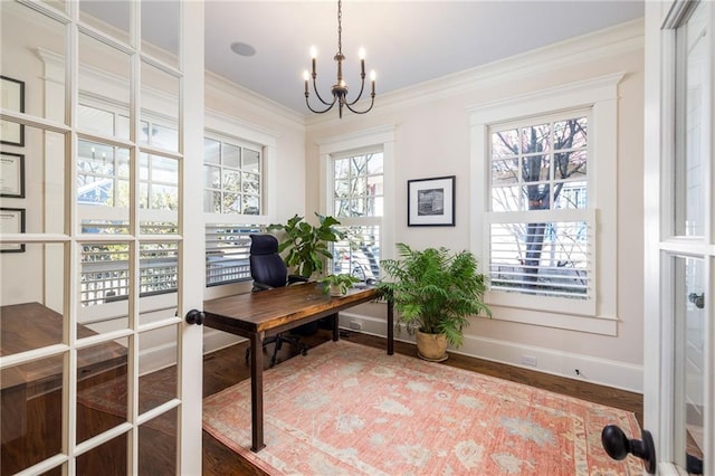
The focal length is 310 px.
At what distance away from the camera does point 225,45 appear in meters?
2.60

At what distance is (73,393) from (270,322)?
3.46 ft

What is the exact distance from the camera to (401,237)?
3.54 m

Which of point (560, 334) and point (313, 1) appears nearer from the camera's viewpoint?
point (313, 1)

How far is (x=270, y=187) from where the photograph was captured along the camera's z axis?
3.78 meters

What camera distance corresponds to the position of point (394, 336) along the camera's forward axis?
3.55 meters

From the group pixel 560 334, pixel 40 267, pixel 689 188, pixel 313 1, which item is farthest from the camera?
pixel 560 334

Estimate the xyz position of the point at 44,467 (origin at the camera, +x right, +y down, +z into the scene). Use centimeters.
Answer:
(-88, 64, 85)

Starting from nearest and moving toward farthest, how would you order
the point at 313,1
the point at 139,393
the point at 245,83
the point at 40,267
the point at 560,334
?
the point at 40,267 < the point at 139,393 < the point at 313,1 < the point at 560,334 < the point at 245,83

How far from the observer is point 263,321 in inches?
73.6

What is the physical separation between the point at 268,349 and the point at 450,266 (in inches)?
83.6

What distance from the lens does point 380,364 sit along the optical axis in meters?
2.86

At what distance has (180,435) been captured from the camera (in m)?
1.21

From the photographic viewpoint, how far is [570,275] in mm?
2652

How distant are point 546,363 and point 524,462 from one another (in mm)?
1343

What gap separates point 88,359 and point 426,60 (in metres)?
3.16

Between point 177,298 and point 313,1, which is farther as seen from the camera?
point 313,1

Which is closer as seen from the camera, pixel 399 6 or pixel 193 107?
pixel 193 107

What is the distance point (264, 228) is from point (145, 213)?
2640mm

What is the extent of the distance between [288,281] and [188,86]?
2.64 m

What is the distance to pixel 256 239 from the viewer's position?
3355 millimetres

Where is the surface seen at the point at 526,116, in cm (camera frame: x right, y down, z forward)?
(158, -113, 285)

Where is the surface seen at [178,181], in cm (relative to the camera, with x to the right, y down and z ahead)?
(-71, -22, 121)
